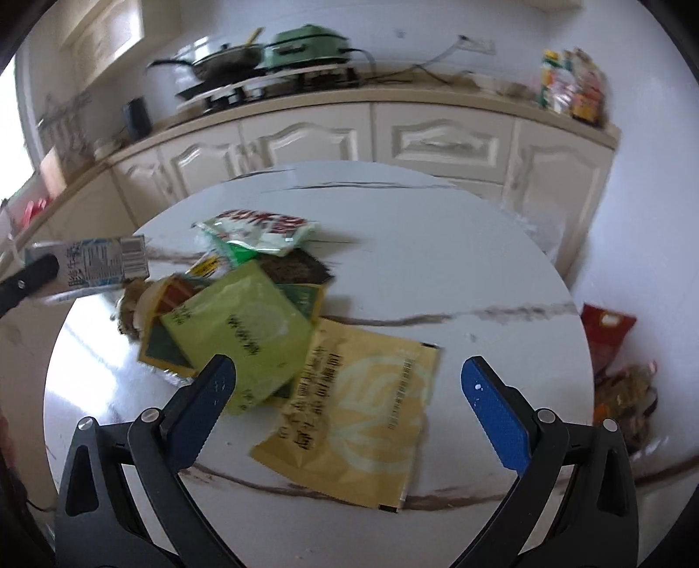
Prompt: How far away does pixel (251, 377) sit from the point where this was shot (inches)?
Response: 5.7 inches.

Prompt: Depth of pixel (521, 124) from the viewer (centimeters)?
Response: 53.0 centimeters.

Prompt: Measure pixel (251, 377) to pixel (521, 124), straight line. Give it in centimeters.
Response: 82.1 centimeters.

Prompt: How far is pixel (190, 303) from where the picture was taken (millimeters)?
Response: 153 millimeters.

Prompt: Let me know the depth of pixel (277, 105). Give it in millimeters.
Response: 630 millimeters.

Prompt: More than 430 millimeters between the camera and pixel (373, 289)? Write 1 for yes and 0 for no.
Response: 0

